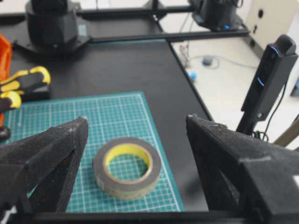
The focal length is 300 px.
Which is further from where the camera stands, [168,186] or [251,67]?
[251,67]

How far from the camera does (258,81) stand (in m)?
0.458

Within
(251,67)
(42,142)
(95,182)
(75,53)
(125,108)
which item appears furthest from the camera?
(251,67)

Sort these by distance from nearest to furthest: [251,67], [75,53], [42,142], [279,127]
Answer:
1. [42,142]
2. [75,53]
3. [279,127]
4. [251,67]

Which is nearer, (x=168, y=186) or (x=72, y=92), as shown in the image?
(x=168, y=186)

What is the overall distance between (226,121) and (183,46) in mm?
725

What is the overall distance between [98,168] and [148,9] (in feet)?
2.074

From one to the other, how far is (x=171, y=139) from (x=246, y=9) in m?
1.996

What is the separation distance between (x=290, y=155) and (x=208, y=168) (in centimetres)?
4.6

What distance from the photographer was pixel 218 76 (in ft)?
6.689

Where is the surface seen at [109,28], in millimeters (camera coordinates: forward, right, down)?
(897, -105, -246)

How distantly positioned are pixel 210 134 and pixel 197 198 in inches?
16.55

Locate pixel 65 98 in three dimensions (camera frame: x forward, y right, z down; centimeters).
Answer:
(66.3, -17.4, -2.7)

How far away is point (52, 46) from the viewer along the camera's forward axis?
2.522 feet

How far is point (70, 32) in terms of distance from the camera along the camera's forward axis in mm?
782

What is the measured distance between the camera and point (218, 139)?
0.115m

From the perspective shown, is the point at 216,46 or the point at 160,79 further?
the point at 216,46

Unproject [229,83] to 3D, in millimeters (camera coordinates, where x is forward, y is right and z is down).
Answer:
(1987, 571, -177)

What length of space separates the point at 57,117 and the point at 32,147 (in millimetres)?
525

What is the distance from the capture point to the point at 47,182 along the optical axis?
0.132 meters

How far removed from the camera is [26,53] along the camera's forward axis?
76.7 cm

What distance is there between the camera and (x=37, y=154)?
0.340 feet

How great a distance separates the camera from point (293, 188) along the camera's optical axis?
8.8 cm
